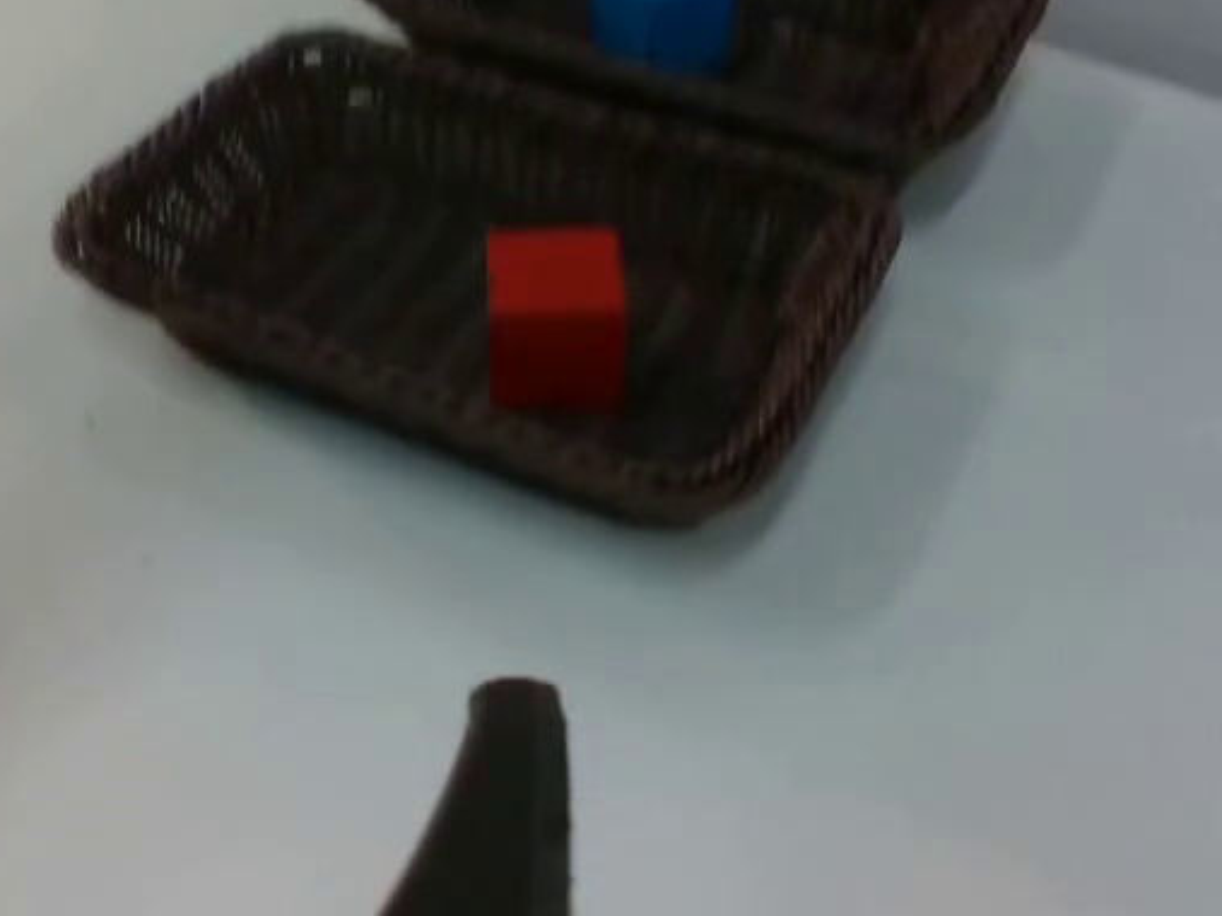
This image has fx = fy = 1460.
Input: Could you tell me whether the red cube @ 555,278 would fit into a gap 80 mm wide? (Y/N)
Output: Y.
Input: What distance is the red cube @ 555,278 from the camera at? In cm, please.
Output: 53.2
